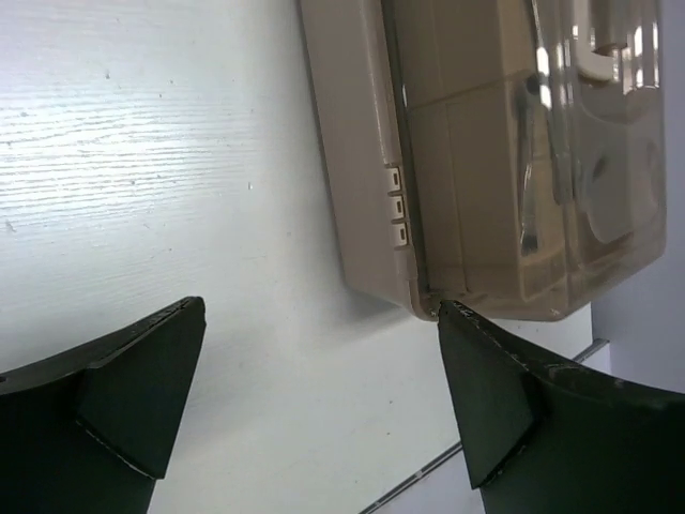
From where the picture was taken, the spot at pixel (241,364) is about 0.356 metres away.
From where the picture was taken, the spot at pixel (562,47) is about 0.233 metres away.
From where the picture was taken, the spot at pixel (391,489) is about 0.470 metres away.
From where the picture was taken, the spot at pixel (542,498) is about 0.079 metres away.
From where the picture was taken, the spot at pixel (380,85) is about 0.265 metres away.
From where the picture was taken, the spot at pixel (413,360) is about 0.478 metres away.
